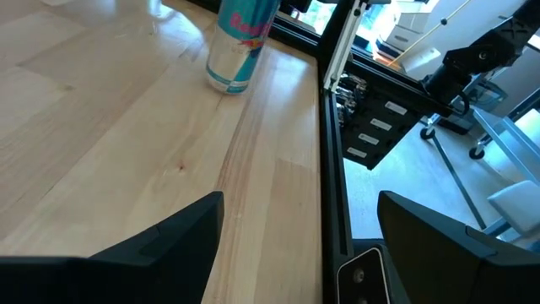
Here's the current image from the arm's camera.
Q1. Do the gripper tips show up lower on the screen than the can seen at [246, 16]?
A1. Yes.

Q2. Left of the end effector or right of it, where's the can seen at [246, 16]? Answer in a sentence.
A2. Relative to the end effector, the can seen at [246, 16] falls on the left.

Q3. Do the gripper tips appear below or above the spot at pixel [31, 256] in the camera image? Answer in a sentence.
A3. The gripper tips appear above the spot at pixel [31, 256] in the camera image.

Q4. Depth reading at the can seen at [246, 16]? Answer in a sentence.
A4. The camera sees the can seen at [246, 16] at a depth of 24.7 cm.

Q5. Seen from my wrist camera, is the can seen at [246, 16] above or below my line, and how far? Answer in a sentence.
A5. In the wrist camera image, the vertical offset of the can seen at [246, 16] from the gripper's pointing line is 8.9 cm up.

